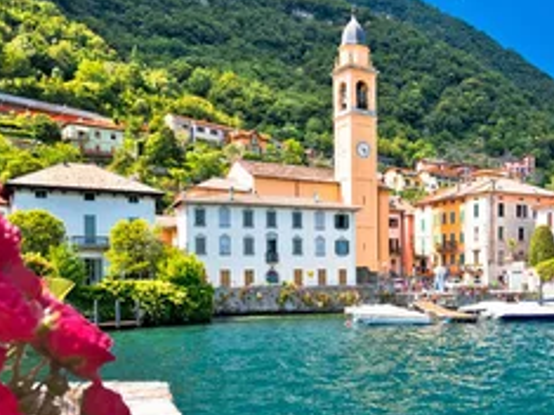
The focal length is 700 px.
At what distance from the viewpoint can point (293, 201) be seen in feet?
159

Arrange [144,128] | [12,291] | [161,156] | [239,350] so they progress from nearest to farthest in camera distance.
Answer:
[12,291] → [239,350] → [161,156] → [144,128]

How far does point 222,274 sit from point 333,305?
7696 millimetres

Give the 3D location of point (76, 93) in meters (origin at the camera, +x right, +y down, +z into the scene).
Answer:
(-21.51, -12.18, 85.27)

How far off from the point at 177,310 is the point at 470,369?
2150 cm

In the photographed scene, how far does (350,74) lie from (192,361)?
118 ft

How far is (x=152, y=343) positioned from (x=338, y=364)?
10.1 meters

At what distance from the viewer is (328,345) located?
2842 centimetres

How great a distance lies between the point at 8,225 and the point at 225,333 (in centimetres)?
3336

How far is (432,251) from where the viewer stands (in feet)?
227

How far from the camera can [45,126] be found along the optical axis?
70.9 metres

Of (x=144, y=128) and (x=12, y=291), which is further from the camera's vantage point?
(x=144, y=128)

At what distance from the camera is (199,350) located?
26911 millimetres

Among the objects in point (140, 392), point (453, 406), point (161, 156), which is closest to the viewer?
point (140, 392)

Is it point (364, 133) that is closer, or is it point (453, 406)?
point (453, 406)

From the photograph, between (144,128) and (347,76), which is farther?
(144,128)

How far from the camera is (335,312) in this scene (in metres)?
46.9

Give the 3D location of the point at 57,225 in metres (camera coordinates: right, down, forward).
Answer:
(-10.88, 1.11, 38.32)

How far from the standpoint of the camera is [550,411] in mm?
14816

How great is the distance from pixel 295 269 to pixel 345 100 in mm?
14694

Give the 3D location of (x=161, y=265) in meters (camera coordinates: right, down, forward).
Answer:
(-6.17, 3.35, 40.32)

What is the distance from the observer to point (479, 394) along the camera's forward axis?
17.1m

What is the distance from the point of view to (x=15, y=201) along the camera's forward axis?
136ft
